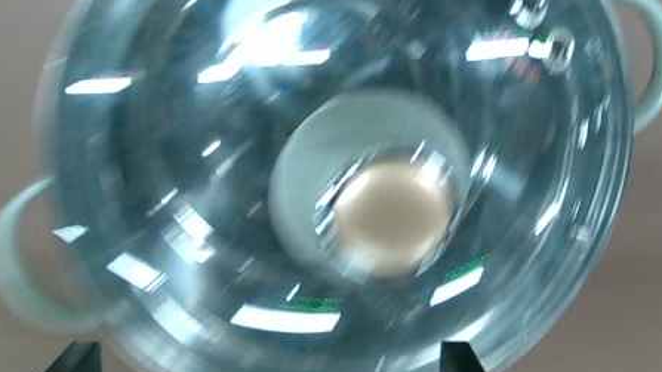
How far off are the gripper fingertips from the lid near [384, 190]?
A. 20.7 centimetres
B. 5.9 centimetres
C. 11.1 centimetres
B.
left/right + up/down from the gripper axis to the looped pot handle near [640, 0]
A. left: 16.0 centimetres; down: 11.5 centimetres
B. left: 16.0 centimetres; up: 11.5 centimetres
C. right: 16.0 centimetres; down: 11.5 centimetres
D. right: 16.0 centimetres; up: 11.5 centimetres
D.
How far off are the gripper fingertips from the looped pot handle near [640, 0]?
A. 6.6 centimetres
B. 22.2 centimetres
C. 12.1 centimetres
B.
